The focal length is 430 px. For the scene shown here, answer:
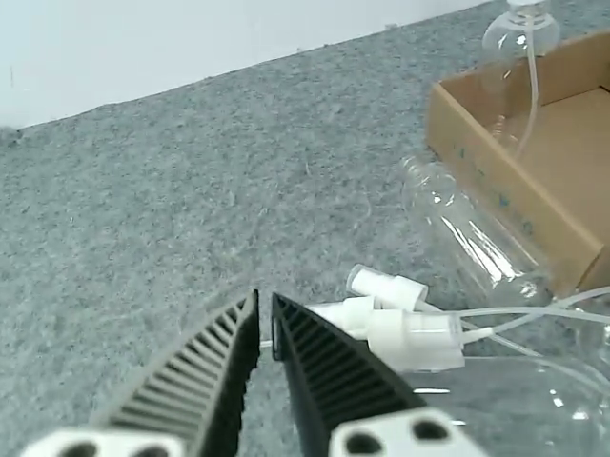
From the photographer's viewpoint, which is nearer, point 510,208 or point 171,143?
point 510,208

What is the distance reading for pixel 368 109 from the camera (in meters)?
0.42

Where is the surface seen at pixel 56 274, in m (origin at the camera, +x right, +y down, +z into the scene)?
(-0.194, 0.033, 0.338)

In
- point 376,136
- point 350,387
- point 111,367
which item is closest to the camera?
point 350,387

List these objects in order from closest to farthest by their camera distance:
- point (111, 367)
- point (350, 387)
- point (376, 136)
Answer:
point (350, 387) → point (111, 367) → point (376, 136)

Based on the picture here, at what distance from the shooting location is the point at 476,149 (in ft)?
1.00

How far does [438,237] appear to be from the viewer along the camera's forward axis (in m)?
0.31

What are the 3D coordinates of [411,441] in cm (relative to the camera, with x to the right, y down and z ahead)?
(1.8, 3.5, 7.2)

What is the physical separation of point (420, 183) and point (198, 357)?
278mm

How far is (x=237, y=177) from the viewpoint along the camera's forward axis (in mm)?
380

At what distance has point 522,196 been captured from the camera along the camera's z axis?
0.27 m

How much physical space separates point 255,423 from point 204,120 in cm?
30.9

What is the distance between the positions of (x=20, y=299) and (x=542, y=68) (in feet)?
1.48

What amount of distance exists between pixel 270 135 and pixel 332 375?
34.3cm

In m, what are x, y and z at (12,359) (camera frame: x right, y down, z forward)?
(-0.201, 0.088, 0.297)

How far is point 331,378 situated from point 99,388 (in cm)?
23.4

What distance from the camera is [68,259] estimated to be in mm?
346

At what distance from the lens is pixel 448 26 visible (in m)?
0.49

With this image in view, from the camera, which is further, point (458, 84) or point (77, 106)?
point (77, 106)

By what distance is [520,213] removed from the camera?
273 mm

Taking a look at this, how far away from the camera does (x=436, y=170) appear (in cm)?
34.9

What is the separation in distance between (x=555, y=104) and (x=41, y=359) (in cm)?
45.7

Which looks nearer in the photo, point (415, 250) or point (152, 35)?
point (415, 250)
